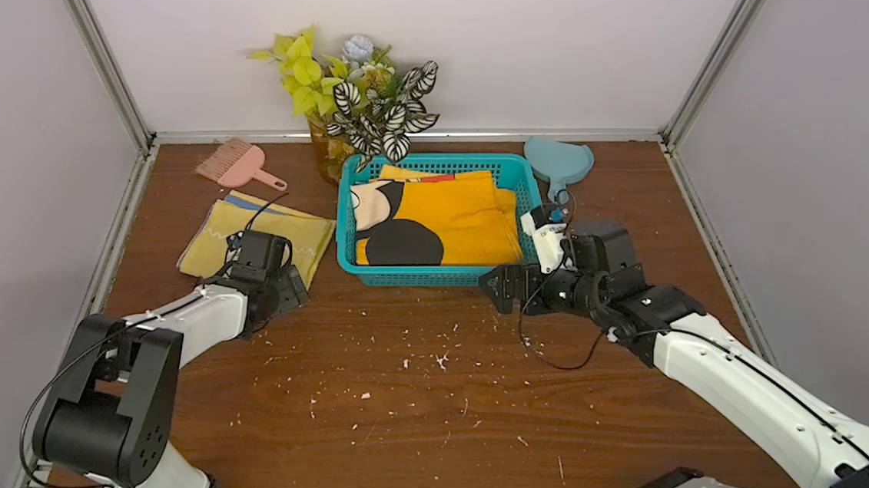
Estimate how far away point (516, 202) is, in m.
1.04
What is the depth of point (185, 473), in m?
0.61
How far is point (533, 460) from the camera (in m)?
0.81
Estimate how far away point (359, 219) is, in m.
1.01
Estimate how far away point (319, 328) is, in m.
0.95
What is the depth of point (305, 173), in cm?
117.4
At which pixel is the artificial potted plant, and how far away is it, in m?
(366, 103), 0.928 m
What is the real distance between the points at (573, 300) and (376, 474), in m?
0.38
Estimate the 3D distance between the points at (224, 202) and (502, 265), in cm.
59.8
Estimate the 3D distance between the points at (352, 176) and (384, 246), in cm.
15.2
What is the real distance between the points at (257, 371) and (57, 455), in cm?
45.8
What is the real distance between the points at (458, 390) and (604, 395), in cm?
22.9
